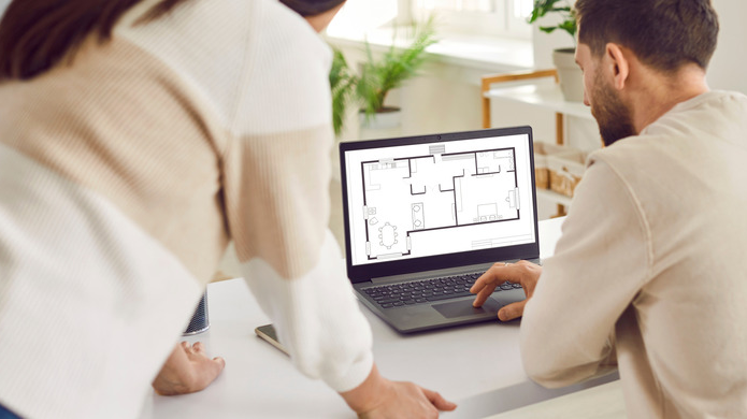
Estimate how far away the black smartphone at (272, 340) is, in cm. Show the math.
Edge pixels: (254, 331), (288, 353)
Physical span across the view ≈ 6.7 cm
Apparent span = √((288 − 254)² + (353 − 331)²) = 40 px
Focal length ≈ 880 px
Depth = focal length × physical span / apparent span = 880 × 6.7 / 40 = 147.4 cm
